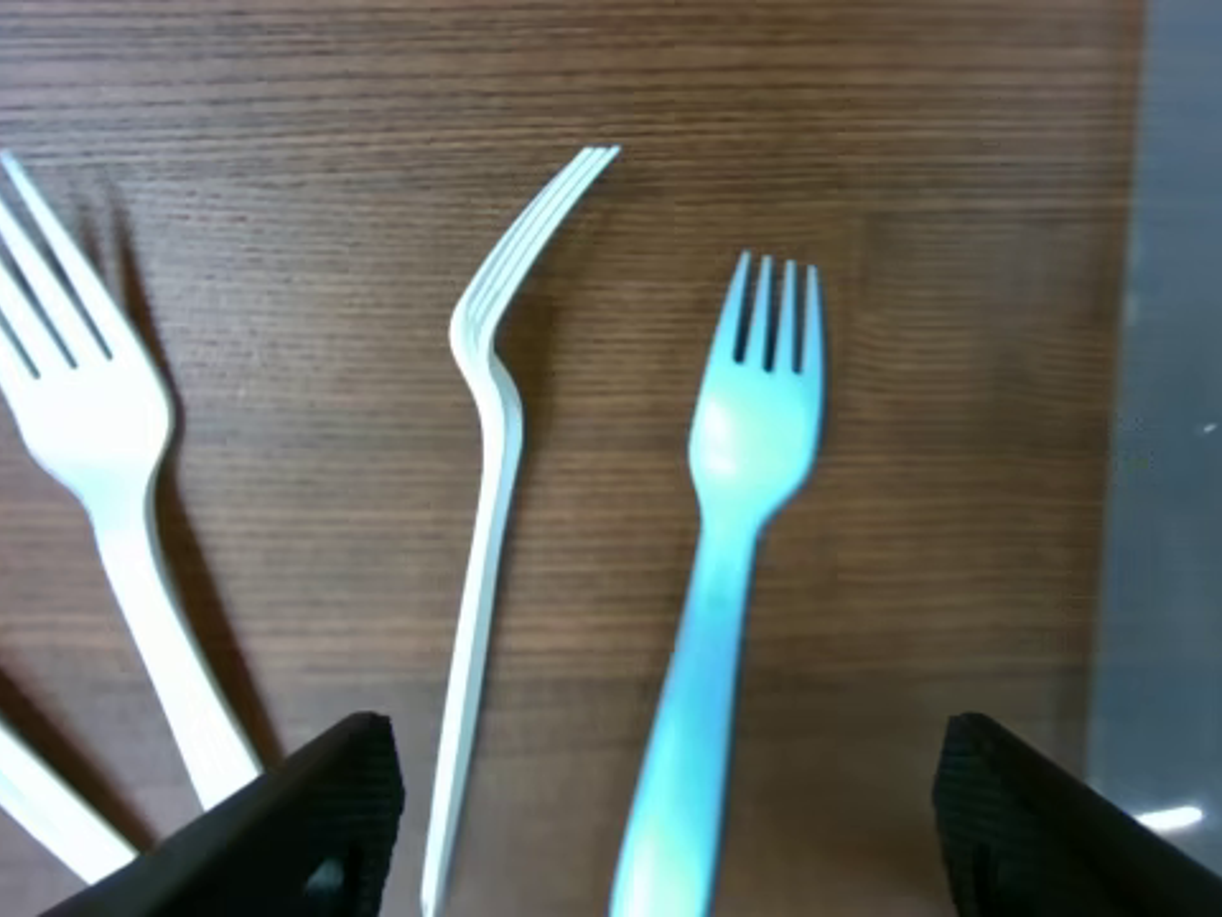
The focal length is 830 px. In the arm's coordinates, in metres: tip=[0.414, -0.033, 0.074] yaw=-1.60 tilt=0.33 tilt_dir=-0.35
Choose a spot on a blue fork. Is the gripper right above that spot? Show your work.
Blue fork: at (757, 421)
Where the gripper would land: (627, 561)
Error right in the image ≈ 0.025 m
Error up in the image ≈ 0.032 m
Image right, in the arm's axes = (cos(yaw), sin(yaw)) = (cos(-1.60), sin(-1.60)) = (-0.029, -1.000)
Image up, in the arm's axes = (-sin(yaw), cos(yaw)) = (1.000, -0.029)
Move = error right × image right + error up × image up = 0.025 × (-0.029, -1.000) + 0.032 × (1.000, -0.029) = (0.031, -0.026) m
Goal = tip + move = (0.414, -0.033) + (0.031, -0.026) = (0.445, -0.059) m
Distance to move = √(0.031² + (-0.026)²) = 0.040 m
Lined up (within 0.02 m)? 0.040 ≥ 0.02, so no
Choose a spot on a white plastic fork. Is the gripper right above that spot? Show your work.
White plastic fork: at (72, 368)
Where the gripper would land: (627, 561)
Error right in the image ≈ -0.107 m
Error up in the image ≈ 0.042 m
Image right, in the arm's axes = (cos(yaw), sin(yaw)) = (cos(-1.60), sin(-1.60)) = (-0.029, -1.000)
Image up, in the arm's axes = (-sin(yaw), cos(yaw)) = (1.000, -0.029)
Move = error right × image right + error up × image up = -0.107 × (-0.029, -1.000) + 0.042 × (1.000, -0.029) = (0.045, 0.106) m
Goal = tip + move = (0.414, -0.033) + (0.045, 0.106) = (0.459, 0.073) m
Distance to move = √(0.045² + 0.106²) = 0.115 m
Lined up (within 0.02 m)? 0.115 ≥ 0.02, so no
